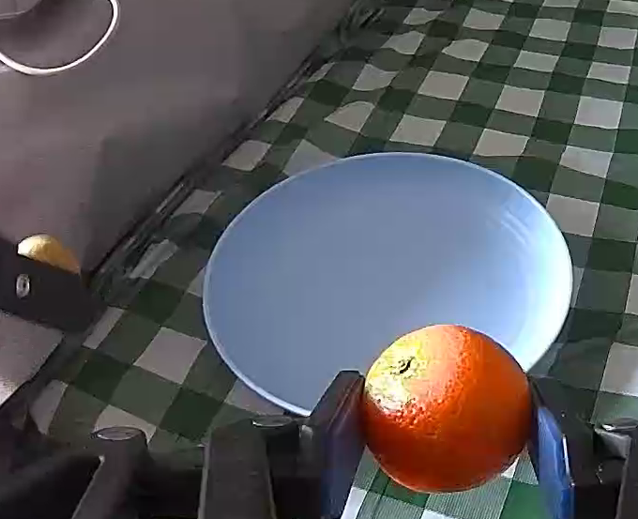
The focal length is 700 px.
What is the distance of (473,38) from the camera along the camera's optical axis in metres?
0.571

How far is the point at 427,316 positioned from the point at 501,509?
0.374 ft

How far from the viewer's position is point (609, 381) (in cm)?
32.3

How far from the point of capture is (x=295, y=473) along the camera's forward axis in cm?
9.6

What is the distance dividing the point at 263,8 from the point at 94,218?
206 millimetres

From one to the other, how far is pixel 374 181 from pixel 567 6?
1.018 ft

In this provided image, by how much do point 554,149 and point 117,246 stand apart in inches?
11.70

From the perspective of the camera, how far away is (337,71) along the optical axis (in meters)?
0.560

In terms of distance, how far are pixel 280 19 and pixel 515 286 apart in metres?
0.279

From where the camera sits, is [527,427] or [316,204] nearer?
[527,427]

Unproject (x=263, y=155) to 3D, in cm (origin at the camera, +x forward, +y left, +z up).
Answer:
(49.4, 4.0, 7.3)

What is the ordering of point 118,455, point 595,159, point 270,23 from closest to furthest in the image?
1. point 118,455
2. point 595,159
3. point 270,23

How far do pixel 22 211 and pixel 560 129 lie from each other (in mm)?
356

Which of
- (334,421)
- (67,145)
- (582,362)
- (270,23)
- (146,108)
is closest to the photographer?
(334,421)

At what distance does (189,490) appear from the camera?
0.095 meters

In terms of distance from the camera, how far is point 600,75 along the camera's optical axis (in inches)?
20.03

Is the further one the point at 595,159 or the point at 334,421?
the point at 595,159

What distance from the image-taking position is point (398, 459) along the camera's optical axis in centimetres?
12.3

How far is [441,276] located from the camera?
1.265 ft

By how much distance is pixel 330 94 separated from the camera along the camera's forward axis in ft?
1.768

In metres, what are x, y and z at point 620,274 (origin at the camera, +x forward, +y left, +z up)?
(0.370, -0.169, -0.009)

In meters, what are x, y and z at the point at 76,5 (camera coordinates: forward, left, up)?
(0.378, 0.148, 0.145)

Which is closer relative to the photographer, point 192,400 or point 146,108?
point 192,400
